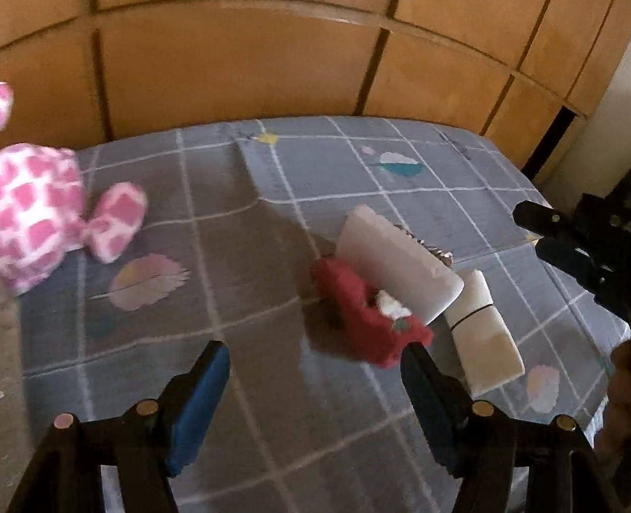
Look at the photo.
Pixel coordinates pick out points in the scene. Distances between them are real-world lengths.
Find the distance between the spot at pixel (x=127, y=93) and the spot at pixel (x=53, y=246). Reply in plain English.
Straight line: 25.1 cm.
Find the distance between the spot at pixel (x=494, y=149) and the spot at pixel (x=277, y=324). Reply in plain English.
Straight line: 56.9 cm.
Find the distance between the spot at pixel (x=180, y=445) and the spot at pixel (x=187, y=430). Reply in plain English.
Straight line: 0.6 cm.
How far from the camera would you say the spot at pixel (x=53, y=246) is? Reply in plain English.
It's roughly 14.3 cm from the lens.
